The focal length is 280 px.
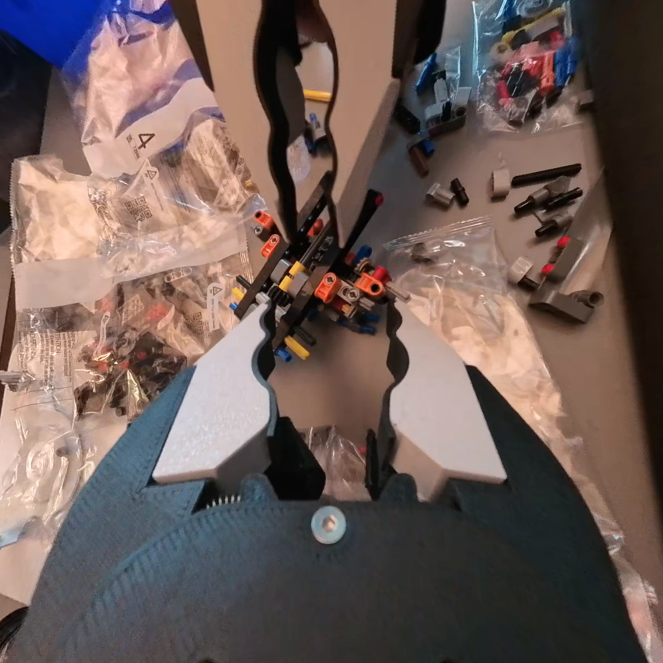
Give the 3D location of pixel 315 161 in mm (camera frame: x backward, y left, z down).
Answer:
(-204, 11, -124)

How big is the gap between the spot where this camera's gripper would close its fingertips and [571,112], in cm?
17.2

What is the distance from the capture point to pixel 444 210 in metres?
0.171

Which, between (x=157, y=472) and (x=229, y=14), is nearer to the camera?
(x=157, y=472)

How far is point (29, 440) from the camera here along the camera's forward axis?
222 millimetres

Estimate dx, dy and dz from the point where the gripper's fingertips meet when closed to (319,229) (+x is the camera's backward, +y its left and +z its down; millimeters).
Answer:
(-1, 7, -41)

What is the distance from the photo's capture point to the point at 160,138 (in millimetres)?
232

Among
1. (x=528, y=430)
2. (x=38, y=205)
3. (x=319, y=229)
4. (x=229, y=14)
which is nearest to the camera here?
(x=528, y=430)

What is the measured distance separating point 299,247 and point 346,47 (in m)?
0.081

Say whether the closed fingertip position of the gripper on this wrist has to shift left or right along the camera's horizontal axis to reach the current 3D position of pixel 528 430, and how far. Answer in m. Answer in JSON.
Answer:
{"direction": "right", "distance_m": 0.049}

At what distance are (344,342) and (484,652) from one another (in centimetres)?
14.8

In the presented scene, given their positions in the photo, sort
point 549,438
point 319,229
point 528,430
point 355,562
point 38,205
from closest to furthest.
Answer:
point 355,562 → point 528,430 → point 549,438 → point 319,229 → point 38,205

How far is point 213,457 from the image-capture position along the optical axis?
0.064 m

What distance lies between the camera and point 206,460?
0.063 meters

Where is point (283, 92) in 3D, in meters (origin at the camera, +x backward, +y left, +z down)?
(-0.120, 0.021, -0.103)

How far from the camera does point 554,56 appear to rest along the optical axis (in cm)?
15.8

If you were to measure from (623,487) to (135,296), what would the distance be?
0.323m

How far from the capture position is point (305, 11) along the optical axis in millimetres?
121

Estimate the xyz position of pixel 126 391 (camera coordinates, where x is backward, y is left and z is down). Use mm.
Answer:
(-212, 156, 46)

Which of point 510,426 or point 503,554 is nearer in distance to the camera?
point 503,554

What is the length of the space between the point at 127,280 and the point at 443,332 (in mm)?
240

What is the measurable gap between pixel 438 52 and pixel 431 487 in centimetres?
25.6

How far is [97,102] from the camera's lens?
247mm

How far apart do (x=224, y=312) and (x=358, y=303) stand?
0.357 ft

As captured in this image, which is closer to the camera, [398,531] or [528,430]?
[398,531]

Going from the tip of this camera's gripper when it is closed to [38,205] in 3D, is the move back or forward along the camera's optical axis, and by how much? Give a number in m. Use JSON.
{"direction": "forward", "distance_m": 0.099}

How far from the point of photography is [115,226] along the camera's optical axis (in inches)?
8.96
